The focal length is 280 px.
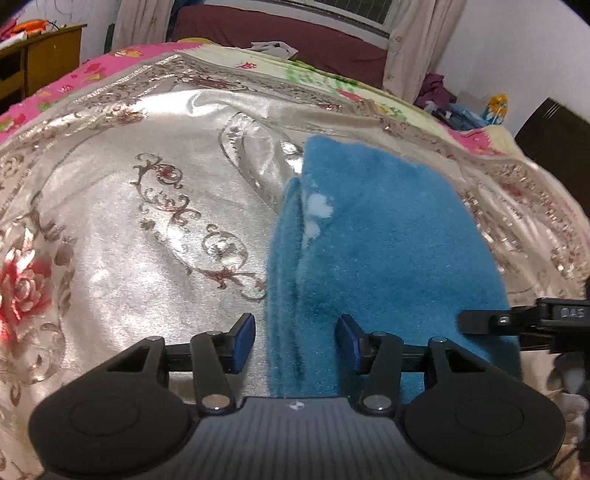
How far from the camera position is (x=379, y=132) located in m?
0.592

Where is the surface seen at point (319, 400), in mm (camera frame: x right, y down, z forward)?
(6, 36, 62)

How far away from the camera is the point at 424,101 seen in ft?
5.313

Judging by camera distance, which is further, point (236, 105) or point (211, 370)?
point (236, 105)

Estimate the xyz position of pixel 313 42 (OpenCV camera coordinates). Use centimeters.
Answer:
(11.9, -147.4, 147.7)

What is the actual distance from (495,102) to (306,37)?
1.376 m

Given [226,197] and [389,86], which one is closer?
[226,197]

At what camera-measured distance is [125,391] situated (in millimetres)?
55

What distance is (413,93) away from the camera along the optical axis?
1.598m

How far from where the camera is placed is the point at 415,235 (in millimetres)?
205

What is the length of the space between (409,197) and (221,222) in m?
0.166

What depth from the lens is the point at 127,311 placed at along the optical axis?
14.4cm

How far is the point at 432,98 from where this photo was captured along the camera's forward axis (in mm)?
1578

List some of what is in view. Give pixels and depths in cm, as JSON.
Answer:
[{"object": "blue fleece garment", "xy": [383, 236], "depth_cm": 19.6}, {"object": "silver floral bedspread", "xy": [147, 206], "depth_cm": 19.8}]

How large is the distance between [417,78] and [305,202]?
6.538 ft

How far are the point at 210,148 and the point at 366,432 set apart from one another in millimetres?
316

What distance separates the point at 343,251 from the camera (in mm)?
180

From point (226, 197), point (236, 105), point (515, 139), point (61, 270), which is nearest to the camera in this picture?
point (61, 270)
